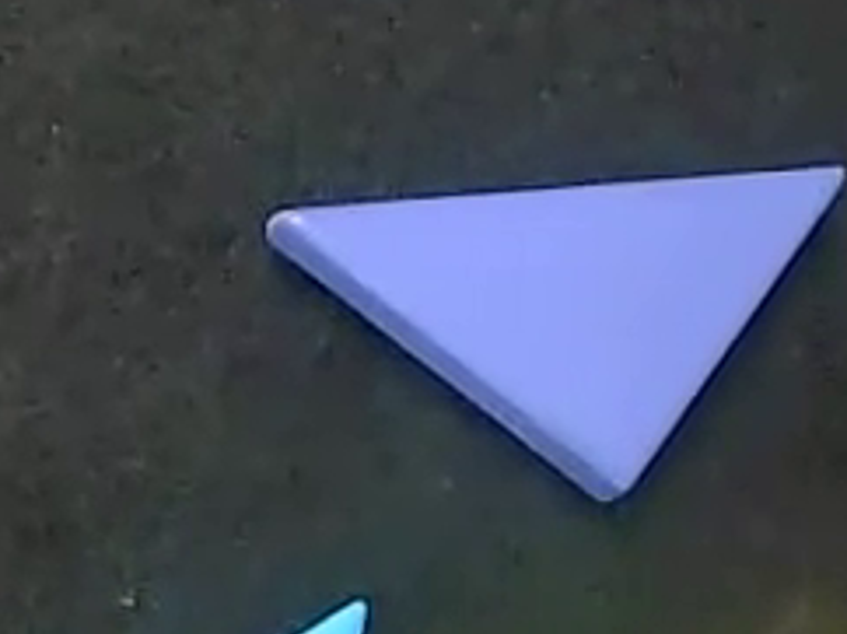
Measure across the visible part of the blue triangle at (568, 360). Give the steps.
Real size ≈ 3.2 cm
Edges: (555, 191), (578, 484)
Size in the image = √((578 − 555)² + (484 − 191)²) = 294 px
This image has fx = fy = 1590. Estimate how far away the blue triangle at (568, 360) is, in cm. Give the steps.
Distance from the camera = focal length × real size / size in the image = 1590 × 3.2 / 294 = 17.3 cm
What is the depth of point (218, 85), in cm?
17.5
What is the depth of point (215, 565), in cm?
16.6
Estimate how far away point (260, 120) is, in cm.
17.5
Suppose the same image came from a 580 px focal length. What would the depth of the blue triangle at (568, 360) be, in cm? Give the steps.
Distance from the camera = focal length × real size / size in the image = 580 × 3.2 / 294 = 6.3 cm
